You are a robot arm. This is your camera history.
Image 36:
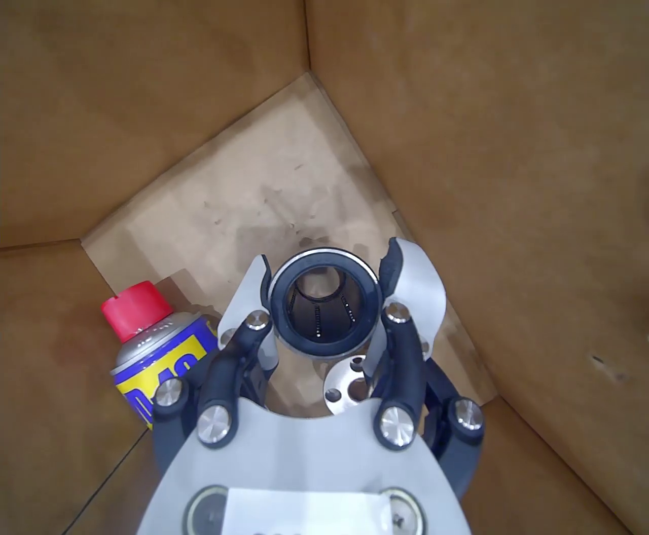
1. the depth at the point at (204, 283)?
0.183 m
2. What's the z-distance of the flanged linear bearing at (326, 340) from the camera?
0.105 m
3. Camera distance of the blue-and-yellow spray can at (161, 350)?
0.129 m
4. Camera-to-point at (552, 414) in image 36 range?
0.115 m
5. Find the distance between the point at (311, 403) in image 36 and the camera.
0.195 m
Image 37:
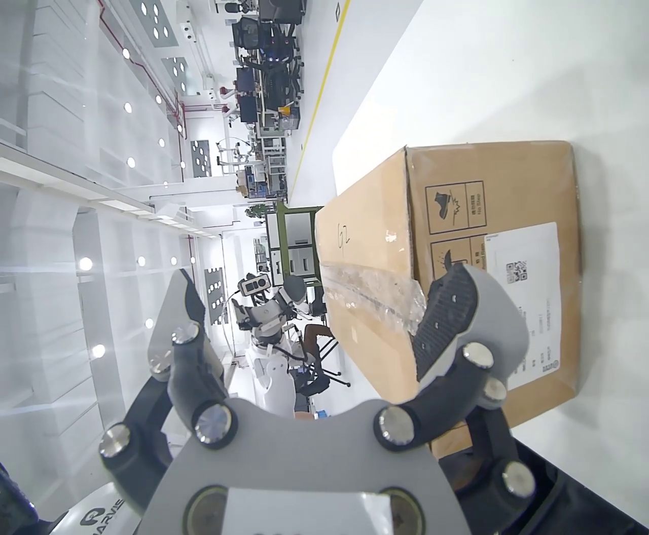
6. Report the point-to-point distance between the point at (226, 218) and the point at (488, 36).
7.104 m
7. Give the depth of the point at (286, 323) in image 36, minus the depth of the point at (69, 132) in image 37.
-3.476 m
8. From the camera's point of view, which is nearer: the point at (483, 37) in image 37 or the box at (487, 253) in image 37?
the box at (487, 253) in image 37
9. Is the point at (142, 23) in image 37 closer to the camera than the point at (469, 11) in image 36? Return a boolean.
false
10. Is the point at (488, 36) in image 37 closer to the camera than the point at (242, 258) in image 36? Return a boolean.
false
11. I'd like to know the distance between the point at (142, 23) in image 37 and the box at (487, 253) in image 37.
7.719 m
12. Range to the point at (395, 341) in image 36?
0.076 m
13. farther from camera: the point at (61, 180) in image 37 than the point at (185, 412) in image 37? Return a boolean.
true
